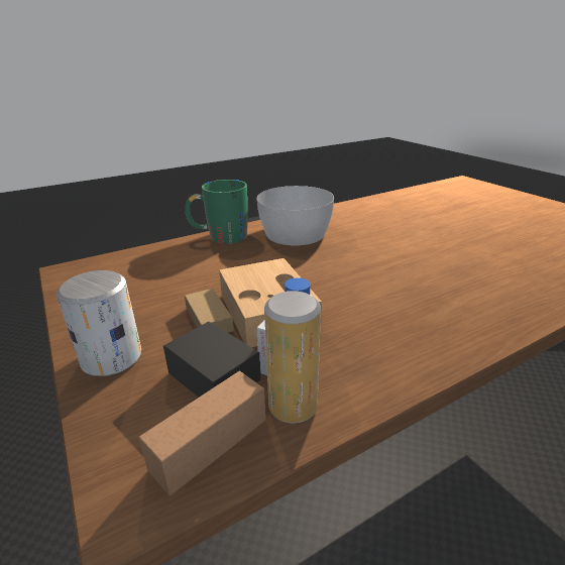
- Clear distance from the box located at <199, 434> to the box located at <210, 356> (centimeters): 0.9 cm
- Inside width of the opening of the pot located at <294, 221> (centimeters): 15.4 cm
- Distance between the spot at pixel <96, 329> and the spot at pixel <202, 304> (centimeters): 16.1 cm
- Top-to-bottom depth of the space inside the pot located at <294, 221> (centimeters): 7.2 cm
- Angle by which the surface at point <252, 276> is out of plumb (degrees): 90 deg
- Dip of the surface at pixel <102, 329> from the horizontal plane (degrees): 90 deg
